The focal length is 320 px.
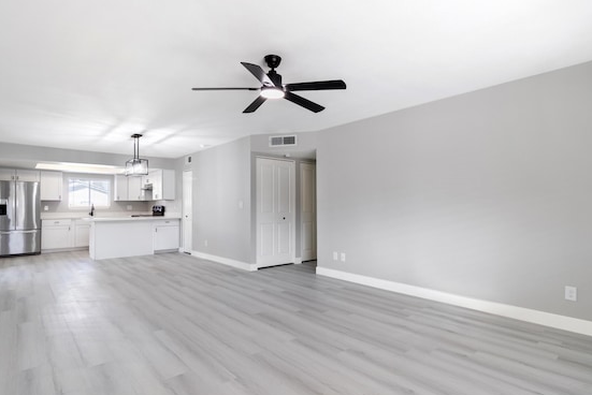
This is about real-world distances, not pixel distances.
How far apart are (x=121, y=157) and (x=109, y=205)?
2.34 m

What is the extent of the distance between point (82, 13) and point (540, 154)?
4.15 metres

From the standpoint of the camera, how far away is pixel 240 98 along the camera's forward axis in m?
4.00

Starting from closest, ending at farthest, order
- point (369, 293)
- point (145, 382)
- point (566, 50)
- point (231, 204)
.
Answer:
point (145, 382) < point (566, 50) < point (369, 293) < point (231, 204)

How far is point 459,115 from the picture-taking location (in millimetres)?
3819

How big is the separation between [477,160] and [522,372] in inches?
89.1

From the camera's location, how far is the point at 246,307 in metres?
3.73

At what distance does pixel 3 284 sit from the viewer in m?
4.86

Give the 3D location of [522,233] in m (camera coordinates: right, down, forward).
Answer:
(2.37, 0.38, 3.28)

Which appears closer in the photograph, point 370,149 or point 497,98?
point 497,98

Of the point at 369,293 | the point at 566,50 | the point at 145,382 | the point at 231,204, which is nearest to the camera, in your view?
the point at 145,382

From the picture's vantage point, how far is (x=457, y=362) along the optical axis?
237cm

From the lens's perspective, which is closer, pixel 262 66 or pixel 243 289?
pixel 262 66

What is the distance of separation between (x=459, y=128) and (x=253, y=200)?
3.61 meters

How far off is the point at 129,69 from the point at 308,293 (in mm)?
3323

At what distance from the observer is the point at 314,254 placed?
7041 mm

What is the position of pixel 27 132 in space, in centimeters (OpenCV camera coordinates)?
(-464, -111, 568)

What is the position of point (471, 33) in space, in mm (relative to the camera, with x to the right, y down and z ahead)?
(1369, -1275, 2519)

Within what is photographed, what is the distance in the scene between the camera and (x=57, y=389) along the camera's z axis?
2.04 m

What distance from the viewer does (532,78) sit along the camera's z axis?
3.28 metres

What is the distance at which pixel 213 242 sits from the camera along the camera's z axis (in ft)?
23.0

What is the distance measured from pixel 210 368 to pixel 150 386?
1.31 ft

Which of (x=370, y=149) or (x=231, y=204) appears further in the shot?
(x=231, y=204)
